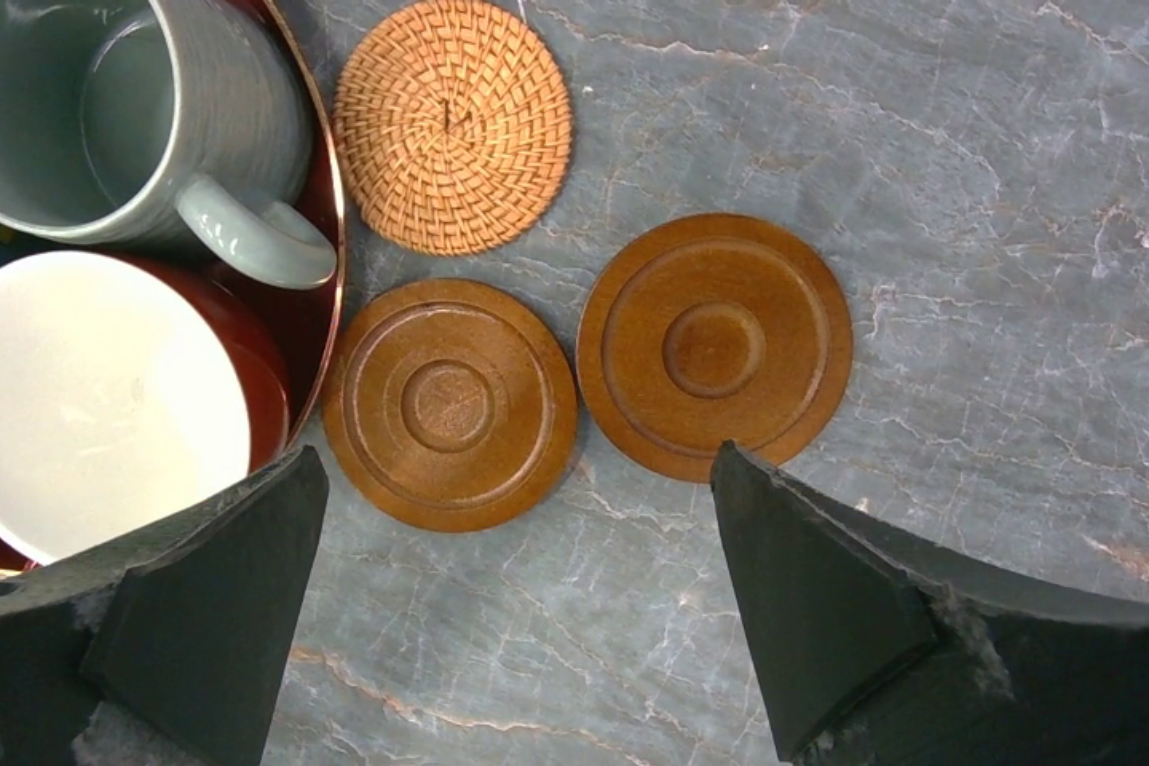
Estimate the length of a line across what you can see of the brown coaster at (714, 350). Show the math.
Actual size ~ 10.8 cm
Opposite edges: (580, 379), (846, 311)
Apparent size = sqrt((846 - 580)**2 + (379 - 311)**2) = 275 px
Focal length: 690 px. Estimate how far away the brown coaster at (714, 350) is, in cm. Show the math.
Distance = focal length * actual size / apparent size = 690 * 10.8 / 275 = 27.1 cm
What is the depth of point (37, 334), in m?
0.225
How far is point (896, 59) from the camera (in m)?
0.261
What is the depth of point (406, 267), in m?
0.293
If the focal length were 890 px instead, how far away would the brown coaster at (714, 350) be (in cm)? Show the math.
Distance = focal length * actual size / apparent size = 890 * 10.8 / 275 = 35.0 cm
